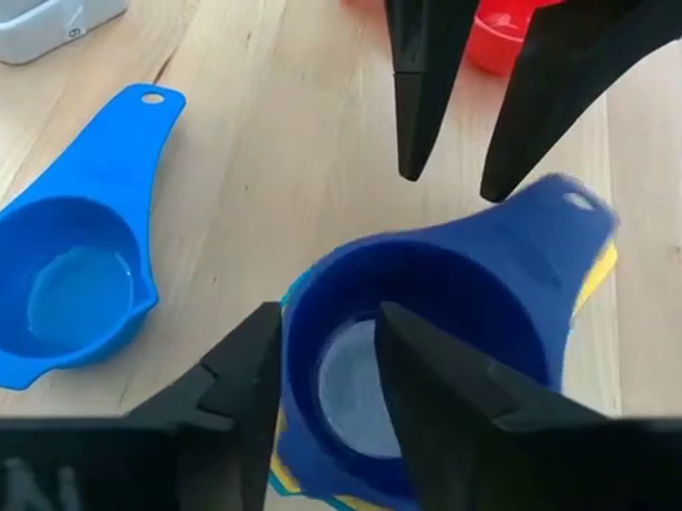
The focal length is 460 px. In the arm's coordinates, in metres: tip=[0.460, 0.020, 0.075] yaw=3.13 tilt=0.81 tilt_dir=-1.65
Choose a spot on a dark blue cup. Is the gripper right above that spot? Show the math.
Dark blue cup: pixel (459, 291)
Where the gripper would land: (309, 373)
Gap right in the picture ≈ 0.049 m
Gap up in the picture ≈ 0.025 m
Picture right, in the arm's axes = (cos(yaw), sin(yaw)) = (cos(3.13), sin(3.13)) = (-1.000, 0.012)
Picture up, in the arm's axes = (-sin(yaw), cos(yaw)) = (-0.012, -1.000)
Move = gap right × picture right + gap up × picture up = 0.049 × (-1.000, 0.012) + 0.025 × (-0.012, -1.000) = (-0.049, -0.024) m
Target = tip + move = (0.460, 0.020) + (-0.049, -0.024) = (0.411, -0.004) m
Distance to move = √((-0.049)² + (-0.024)²) = 0.055 m
Lined up (within 0.02 m)? 0.055 ≥ 0.02, so no
